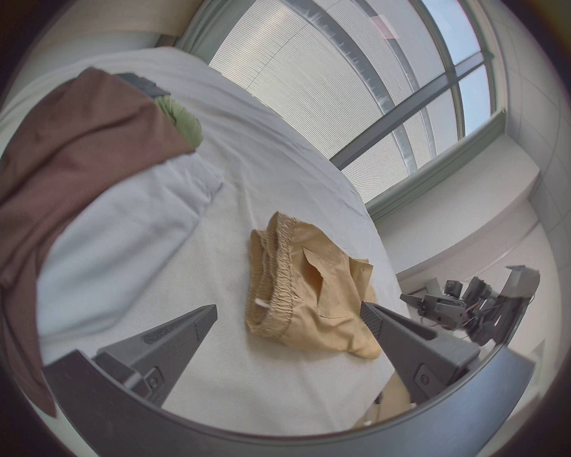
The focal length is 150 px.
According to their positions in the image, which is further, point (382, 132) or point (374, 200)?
point (374, 200)

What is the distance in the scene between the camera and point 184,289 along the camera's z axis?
0.451 feet

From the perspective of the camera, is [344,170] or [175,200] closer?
[175,200]

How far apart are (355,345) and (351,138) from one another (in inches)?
62.01

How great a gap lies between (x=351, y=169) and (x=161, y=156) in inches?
63.29

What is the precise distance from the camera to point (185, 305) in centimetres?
12.9

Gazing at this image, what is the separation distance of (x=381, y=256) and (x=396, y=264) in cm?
116.1

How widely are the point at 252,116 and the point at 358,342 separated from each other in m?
0.769

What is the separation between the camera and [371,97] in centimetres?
93.1

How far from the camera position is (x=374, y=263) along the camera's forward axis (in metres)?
0.645

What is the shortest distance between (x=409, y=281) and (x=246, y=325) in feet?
8.581

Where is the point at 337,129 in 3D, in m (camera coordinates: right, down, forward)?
(0.463, -0.887, 1.183)

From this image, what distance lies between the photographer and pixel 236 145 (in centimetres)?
32.9

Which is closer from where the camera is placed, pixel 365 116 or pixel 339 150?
pixel 365 116

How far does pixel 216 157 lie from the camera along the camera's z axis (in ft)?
0.868

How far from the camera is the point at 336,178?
1.007 metres

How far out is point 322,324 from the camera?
19.4 cm

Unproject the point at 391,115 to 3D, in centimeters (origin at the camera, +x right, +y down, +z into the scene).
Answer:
(95.7, -102.6, 101.5)

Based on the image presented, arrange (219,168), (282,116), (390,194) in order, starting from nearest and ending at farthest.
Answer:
(219,168), (282,116), (390,194)

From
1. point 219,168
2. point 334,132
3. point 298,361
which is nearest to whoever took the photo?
point 298,361

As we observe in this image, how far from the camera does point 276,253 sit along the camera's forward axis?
0.624 ft

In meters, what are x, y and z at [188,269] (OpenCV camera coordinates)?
(-0.107, 0.044, 0.151)

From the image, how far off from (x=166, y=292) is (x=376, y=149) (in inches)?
67.61
